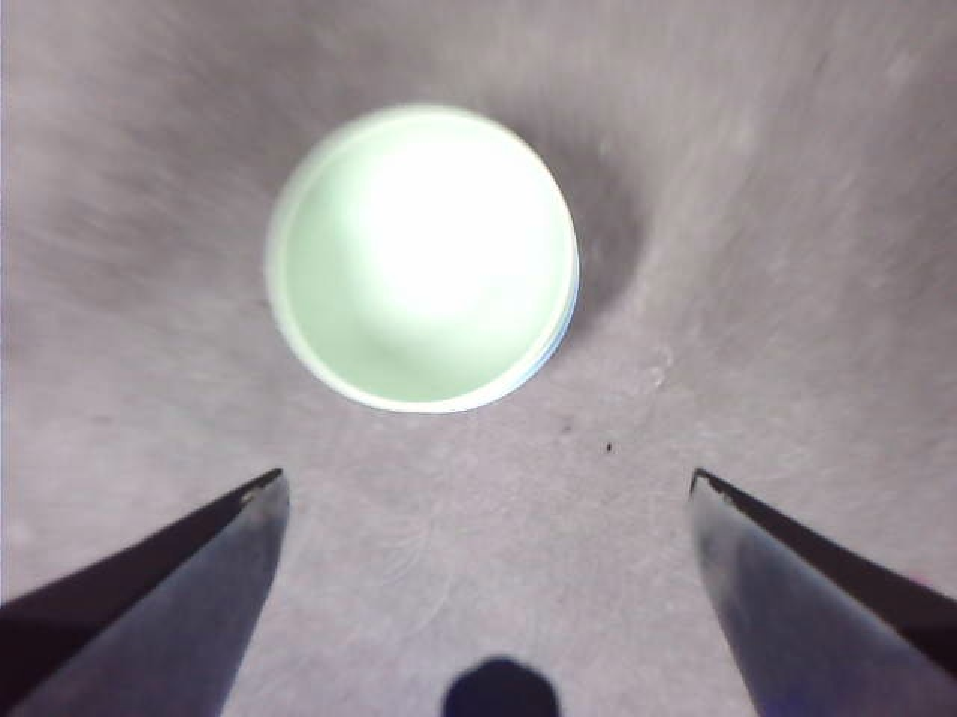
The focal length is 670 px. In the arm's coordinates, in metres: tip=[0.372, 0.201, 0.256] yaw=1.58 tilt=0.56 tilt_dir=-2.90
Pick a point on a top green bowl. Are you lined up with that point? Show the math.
Top green bowl: at (423, 254)
Spot straight below the gripper: (549, 480)
Error right in the image: about -0.064 m
Error up in the image: about 0.117 m
Image right, in the arm's axes = (cos(yaw), sin(yaw)) = (cos(1.58), sin(1.58)) = (-0.009, 1.000)
Image up, in the arm's axes = (-sin(yaw), cos(yaw)) = (-1.000, -0.009)
Move = error right * image right + error up * image up = -0.064 * (-0.009, 1.000) + 0.117 * (-1.000, -0.009) = (-0.116, -0.065) m
New position = tip + move = (0.372, 0.201) + (-0.116, -0.065) = (0.256, 0.136) m
Distance to move = sqrt((-0.116)^2 + (-0.065)^2) = 0.133 m
Lined up (within 0.02 m)? 0.133 >= 0.02, so no
